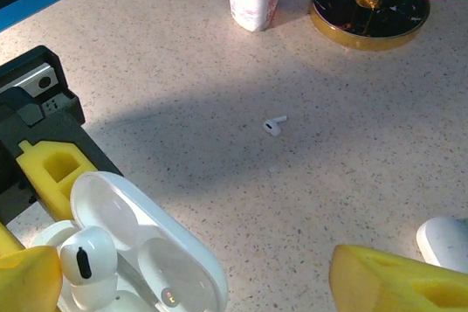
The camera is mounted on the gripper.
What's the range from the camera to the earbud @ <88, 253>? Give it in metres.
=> 0.096 metres or so.
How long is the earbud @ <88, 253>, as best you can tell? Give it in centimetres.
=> My estimate is 2.2 centimetres.
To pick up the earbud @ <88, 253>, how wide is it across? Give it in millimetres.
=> About 14 millimetres, judging by the image.
